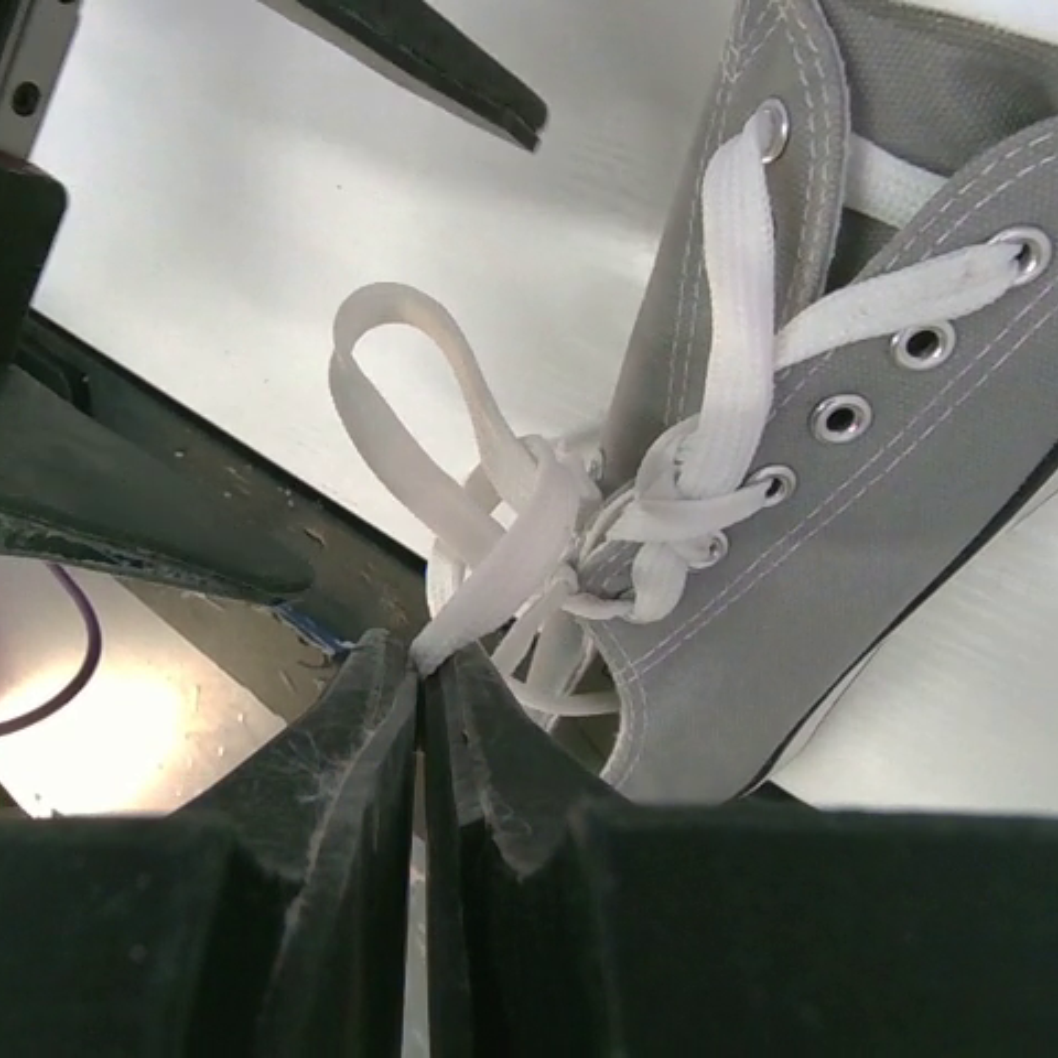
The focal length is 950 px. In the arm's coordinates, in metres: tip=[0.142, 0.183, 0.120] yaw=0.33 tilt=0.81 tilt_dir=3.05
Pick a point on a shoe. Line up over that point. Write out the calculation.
Shoe: at (1006, 192)
Going straight down, the gripper lands at: (764, 414)
Gap right in the picture ≈ 0.045 m
Gap up in the picture ≈ 0.065 m
Picture right, in the arm's axes = (cos(yaw), sin(yaw)) = (cos(0.33), sin(0.33)) = (0.946, 0.324)
Picture up, in the arm's axes = (-sin(yaw), cos(yaw)) = (-0.324, 0.946)
Move = gap right × picture right + gap up × picture up = 0.045 × (0.946, 0.324) + 0.065 × (-0.324, 0.946) = (0.022, 0.076) m
New position = tip + move = (0.142, 0.183) + (0.022, 0.076) = (0.164, 0.259) m
Length of the move = √(0.022² + 0.076²) = 0.079 m
Lined up already (within 0.02 m)? 0.079 ≥ 0.02, so no
